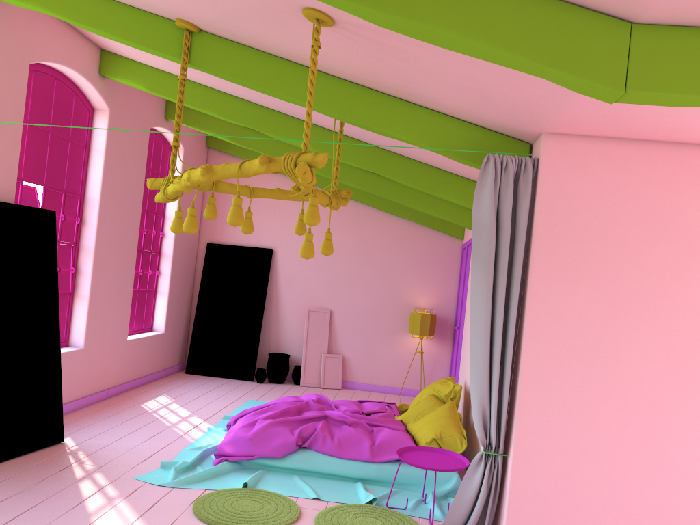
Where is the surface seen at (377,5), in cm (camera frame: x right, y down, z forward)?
(11, -106, 244)

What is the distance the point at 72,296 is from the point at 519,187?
213 inches

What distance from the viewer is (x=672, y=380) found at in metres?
3.90

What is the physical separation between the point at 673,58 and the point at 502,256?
1919 millimetres

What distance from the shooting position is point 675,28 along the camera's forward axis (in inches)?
91.3

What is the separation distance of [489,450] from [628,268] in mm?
1531

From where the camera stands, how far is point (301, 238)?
10.3 m

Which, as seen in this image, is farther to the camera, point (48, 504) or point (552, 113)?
point (48, 504)

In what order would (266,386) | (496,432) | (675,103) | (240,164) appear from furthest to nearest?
(266,386) → (496,432) → (240,164) → (675,103)

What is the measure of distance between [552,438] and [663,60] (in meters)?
2.52

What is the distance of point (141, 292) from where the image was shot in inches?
351

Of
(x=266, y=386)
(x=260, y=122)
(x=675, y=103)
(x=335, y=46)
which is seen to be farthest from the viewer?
(x=266, y=386)

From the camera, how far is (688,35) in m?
2.31

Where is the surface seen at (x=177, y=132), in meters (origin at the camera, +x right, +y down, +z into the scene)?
(-1.31, -1.04, 4.60)

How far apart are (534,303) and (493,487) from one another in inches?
50.4

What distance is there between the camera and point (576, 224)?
3.98m

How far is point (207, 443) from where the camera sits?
6214 millimetres

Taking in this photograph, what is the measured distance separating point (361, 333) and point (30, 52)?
632 cm

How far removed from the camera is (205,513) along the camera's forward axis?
174 inches

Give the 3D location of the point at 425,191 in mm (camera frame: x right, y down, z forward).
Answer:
(808, -832, 6487)

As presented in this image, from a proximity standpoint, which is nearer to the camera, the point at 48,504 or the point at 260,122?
the point at 48,504

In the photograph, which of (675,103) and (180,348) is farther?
(180,348)

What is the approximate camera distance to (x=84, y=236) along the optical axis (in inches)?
281
